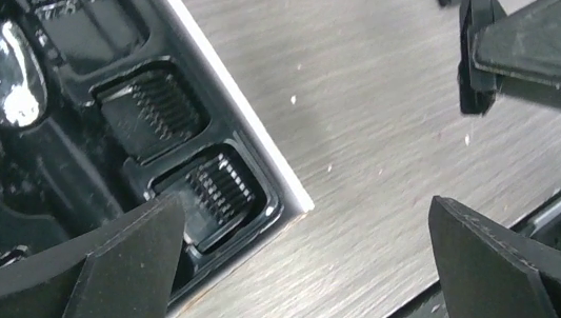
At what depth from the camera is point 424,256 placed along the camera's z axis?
15.21 inches

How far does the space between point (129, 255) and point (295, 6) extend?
315mm

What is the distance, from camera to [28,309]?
0.241 ft

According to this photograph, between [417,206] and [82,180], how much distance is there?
26.7cm

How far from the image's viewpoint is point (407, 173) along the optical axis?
396mm

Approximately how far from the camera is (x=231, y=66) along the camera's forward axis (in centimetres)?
34.9

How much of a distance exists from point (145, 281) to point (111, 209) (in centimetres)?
16.1

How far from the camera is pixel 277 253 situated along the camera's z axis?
13.21 inches

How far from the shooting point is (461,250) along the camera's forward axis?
117mm

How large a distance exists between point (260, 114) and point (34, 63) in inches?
5.97

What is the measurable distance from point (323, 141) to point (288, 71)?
0.209ft

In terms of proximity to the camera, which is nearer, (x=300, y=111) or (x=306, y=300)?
(x=306, y=300)

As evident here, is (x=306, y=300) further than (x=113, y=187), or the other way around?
(x=306, y=300)

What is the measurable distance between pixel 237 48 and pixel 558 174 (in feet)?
1.23

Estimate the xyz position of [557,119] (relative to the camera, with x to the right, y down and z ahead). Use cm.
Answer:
(31.7, -4.5, 49.4)

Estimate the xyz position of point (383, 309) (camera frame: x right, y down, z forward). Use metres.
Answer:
(0.084, 0.121, 0.361)

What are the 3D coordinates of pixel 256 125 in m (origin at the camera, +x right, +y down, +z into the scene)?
(-0.014, -0.020, 0.282)

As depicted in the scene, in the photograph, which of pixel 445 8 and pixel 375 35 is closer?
pixel 375 35

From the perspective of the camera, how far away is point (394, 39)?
1.378 ft

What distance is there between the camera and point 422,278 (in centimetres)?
38.1

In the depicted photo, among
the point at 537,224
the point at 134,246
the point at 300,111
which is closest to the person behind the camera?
the point at 134,246

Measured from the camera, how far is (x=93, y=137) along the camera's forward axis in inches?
10.46

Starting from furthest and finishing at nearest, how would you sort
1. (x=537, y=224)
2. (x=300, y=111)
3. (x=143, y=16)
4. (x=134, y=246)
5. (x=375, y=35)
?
(x=537, y=224) > (x=375, y=35) > (x=300, y=111) > (x=143, y=16) > (x=134, y=246)
